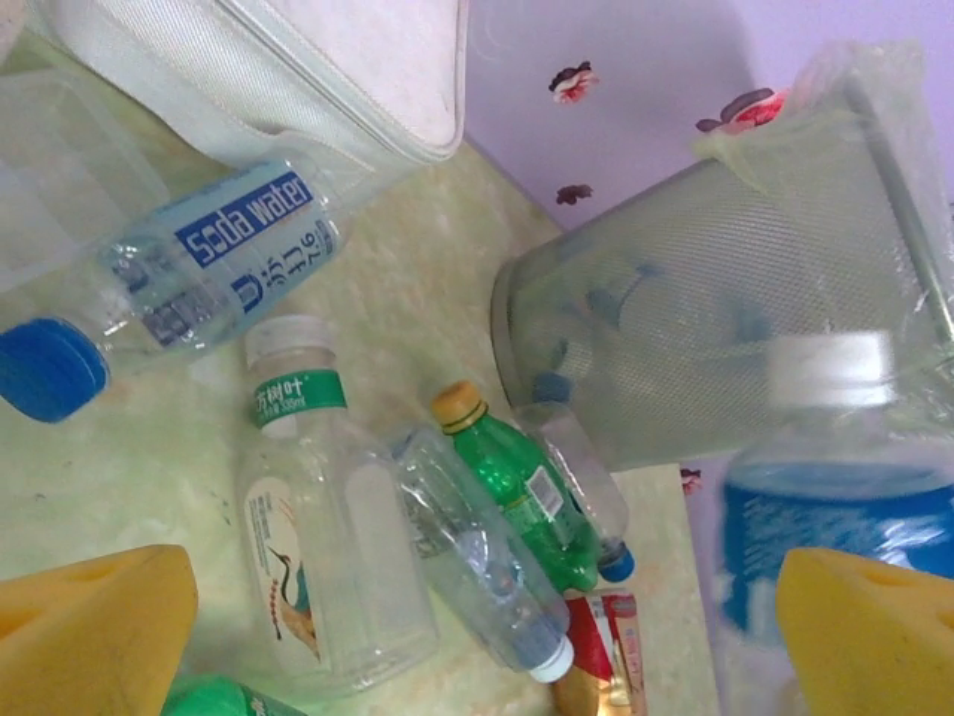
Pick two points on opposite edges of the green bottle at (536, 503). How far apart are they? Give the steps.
Physical span ≈ 16.2 cm
Edges: (452, 385), (595, 584)
Span in the image = √((595 − 452)² + (584 − 385)²) = 245 px
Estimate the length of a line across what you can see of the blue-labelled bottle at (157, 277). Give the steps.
Physical span ≈ 5.1 cm
Edges: (131, 227), (199, 355)
Span in the image = √((199 − 131)² + (355 − 227)²) = 145 px
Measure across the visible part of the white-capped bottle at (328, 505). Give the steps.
Physical span ≈ 6.9 cm
Edges: (242, 507), (403, 504)
Span in the image = √((403 − 242)² + (507 − 504)²) = 161 px
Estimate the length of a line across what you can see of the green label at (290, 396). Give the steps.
Physical span ≈ 3.8 cm
Edges: (256, 405), (340, 384)
Span in the image = √((340 − 256)² + (405 − 384)²) = 87 px
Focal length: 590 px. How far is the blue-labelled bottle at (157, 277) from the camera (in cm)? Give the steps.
Depth = focal length × physical span ÷ span in the image = 590 × 5.1 ÷ 145 = 20.8 cm
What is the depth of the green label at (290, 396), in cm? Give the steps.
Depth = focal length × physical span ÷ span in the image = 590 × 3.8 ÷ 87 = 25.8 cm
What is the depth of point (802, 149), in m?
0.337
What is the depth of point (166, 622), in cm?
8.5
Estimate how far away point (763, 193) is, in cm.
35.3
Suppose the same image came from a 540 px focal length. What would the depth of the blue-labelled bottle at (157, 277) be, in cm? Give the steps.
Depth = focal length × physical span ÷ span in the image = 540 × 5.1 ÷ 145 = 19.0 cm
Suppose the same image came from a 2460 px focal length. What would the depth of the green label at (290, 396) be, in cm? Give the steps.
Depth = focal length × physical span ÷ span in the image = 2460 × 3.8 ÷ 87 = 107.4 cm
